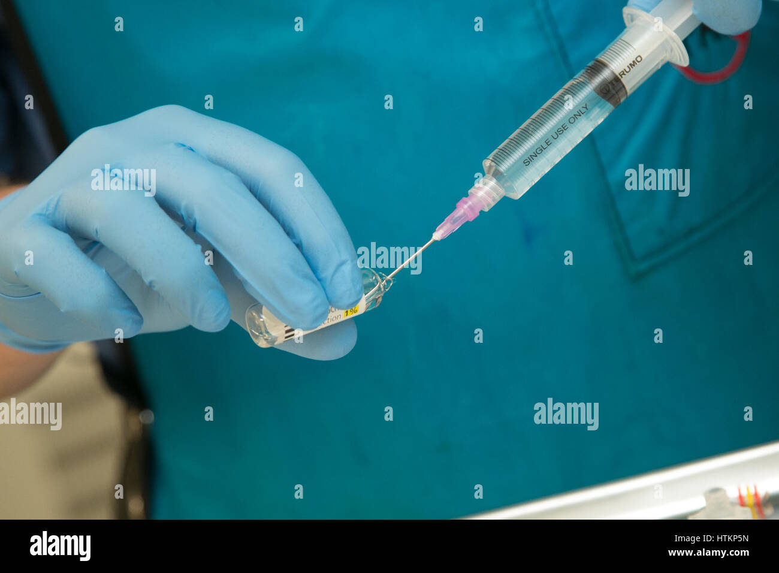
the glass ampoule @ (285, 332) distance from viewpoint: 25 centimeters
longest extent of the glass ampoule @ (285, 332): 6 centimeters
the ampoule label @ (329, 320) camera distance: 25 centimeters
